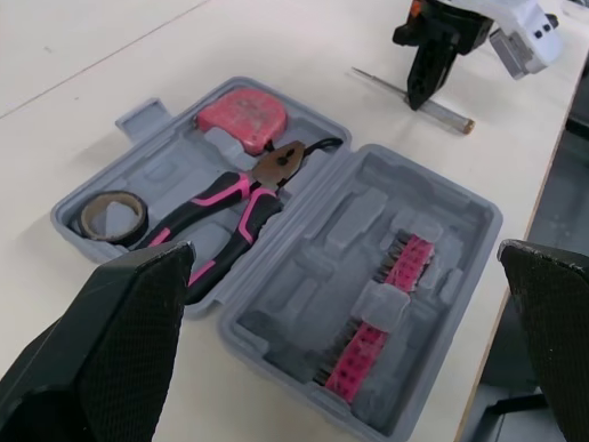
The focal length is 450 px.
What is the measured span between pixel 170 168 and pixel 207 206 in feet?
0.157

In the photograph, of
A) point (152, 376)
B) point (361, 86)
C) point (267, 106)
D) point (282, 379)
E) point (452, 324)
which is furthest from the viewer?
point (361, 86)

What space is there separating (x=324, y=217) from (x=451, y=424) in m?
0.148

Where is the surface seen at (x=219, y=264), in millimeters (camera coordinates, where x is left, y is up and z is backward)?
(45, -26, -278)

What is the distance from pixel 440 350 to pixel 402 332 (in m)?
0.024

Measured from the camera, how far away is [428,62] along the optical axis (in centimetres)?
38.4

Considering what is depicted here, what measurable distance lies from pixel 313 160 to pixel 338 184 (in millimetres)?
30

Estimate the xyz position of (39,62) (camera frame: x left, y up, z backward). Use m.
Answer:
(0.223, 0.139, -0.398)

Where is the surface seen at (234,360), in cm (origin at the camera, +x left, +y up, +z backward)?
(3.4, -7.8, -25.6)

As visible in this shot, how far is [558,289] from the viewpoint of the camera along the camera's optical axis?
0.081 meters

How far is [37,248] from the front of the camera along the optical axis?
285 mm

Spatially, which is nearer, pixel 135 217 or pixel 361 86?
pixel 135 217

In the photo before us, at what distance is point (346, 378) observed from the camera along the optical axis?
0.245 m

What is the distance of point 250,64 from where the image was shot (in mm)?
433

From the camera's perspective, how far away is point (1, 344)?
24.8cm

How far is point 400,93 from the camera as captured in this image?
436mm

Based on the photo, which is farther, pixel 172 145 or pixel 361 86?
pixel 361 86

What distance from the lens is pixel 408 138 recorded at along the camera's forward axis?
396mm

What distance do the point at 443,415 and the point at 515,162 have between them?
246mm

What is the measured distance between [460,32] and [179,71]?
244 millimetres

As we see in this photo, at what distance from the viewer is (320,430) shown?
23.9cm

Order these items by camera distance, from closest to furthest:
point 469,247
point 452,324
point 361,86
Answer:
point 452,324 < point 469,247 < point 361,86

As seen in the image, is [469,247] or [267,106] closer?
[469,247]
